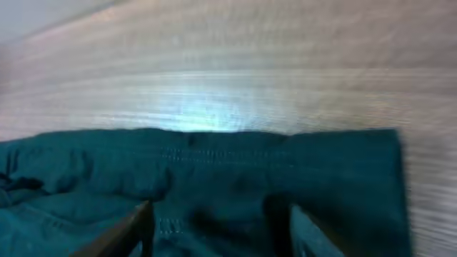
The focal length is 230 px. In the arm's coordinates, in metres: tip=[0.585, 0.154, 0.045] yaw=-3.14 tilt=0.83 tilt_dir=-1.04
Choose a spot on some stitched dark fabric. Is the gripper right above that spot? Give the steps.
Stitched dark fabric: pixel (210, 175)
Going straight down, the gripper lands at: (262, 206)
Offset right in the picture ~ -0.037 m
Offset up in the picture ~ 0.018 m
Picture right, in the arm's axes = (cos(yaw), sin(yaw)) = (cos(-3.14), sin(-3.14)) = (-1.000, -0.002)
Picture up, in the arm's axes = (-sin(yaw), cos(yaw)) = (0.002, -1.000)
Move = offset right * picture right + offset up * picture up = -0.037 * (-1.000, -0.002) + 0.018 * (0.002, -1.000) = (0.037, -0.018) m
Target = tip + move = (0.585, 0.154) + (0.037, -0.018) = (0.622, 0.136) m
Length of the move = sqrt(0.037**2 + (-0.018)**2) = 0.041 m
Lined up (within 0.02 m)? 0.041 >= 0.02, so no
